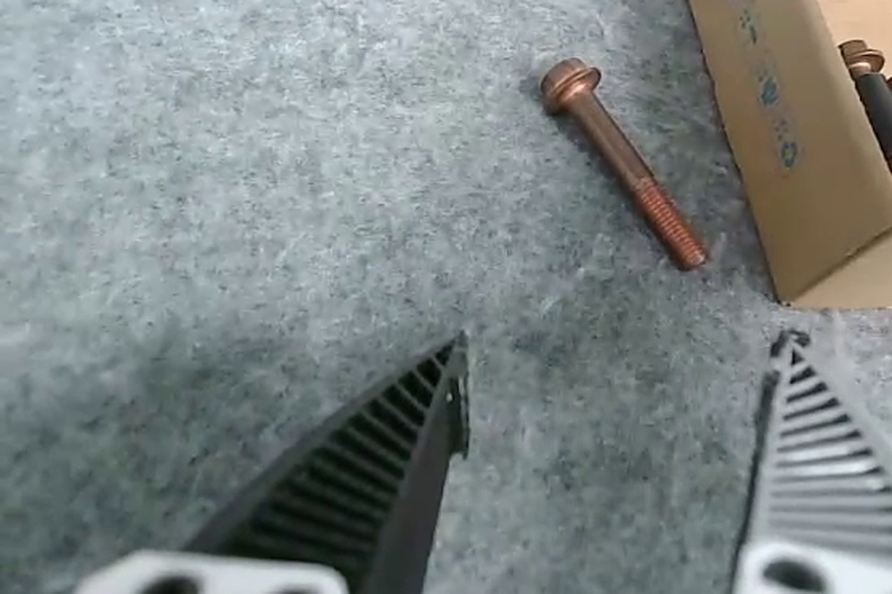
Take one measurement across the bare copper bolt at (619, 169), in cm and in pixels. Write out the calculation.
Physical size ~ 7.5 cm
Opposite edges: (557, 64), (675, 261)
Apparent size = sqrt((675 - 557)**2 + (261 - 64)**2) = 230 px
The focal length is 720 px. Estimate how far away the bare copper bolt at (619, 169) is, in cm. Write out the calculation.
Distance = focal length * physical size / apparent size = 720 * 7.5 / 230 = 23.5 cm
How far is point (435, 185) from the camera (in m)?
0.218
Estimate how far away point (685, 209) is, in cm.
23.5
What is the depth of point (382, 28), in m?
0.249
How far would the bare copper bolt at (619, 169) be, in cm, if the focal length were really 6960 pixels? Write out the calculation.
Distance = focal length * physical size / apparent size = 6960 * 7.5 / 230 = 227.0 cm
